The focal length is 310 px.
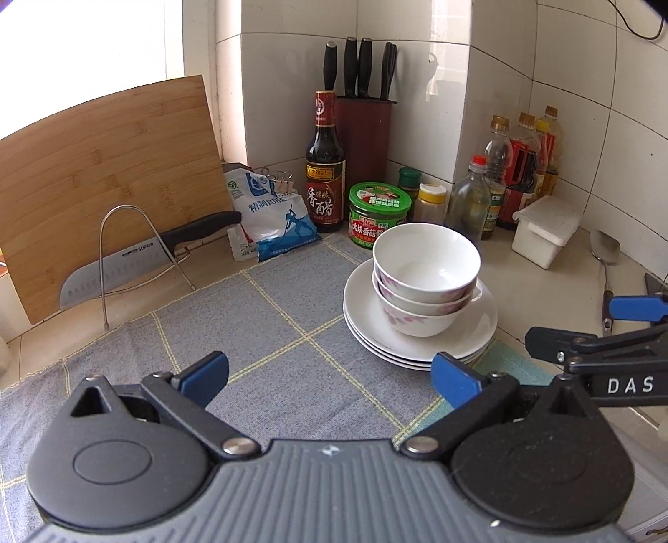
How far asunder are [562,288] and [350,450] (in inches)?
22.08

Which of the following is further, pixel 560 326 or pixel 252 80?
pixel 252 80

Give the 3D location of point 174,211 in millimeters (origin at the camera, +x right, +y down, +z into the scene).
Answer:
(-221, -97, 396)

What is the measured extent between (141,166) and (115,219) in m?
0.081

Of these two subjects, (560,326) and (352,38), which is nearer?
(560,326)

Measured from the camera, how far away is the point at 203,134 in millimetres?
400

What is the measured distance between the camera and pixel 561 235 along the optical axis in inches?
17.07

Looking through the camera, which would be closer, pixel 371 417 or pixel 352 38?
pixel 371 417

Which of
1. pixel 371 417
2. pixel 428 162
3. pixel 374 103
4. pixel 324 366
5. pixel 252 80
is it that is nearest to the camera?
pixel 371 417

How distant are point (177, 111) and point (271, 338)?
0.347 meters

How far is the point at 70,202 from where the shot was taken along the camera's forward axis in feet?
0.945

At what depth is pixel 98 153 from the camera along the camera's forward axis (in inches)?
11.85

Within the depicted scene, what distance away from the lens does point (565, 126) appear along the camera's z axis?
1.884ft

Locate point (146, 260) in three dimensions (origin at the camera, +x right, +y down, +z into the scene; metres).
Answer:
(-0.252, -0.028, 0.372)

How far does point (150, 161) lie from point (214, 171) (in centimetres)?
10.3

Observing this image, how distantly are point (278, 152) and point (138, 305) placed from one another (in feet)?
1.178

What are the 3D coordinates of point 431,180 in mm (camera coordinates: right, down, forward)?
(185, -183, 528)

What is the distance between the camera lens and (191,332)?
358 millimetres

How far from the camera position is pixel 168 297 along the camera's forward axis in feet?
1.329

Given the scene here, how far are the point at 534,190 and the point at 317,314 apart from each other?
0.556 m

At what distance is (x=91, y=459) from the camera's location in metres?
0.040

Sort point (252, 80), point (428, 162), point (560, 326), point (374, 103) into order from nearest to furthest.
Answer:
1. point (560, 326)
2. point (252, 80)
3. point (374, 103)
4. point (428, 162)

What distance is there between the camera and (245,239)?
1.594 feet
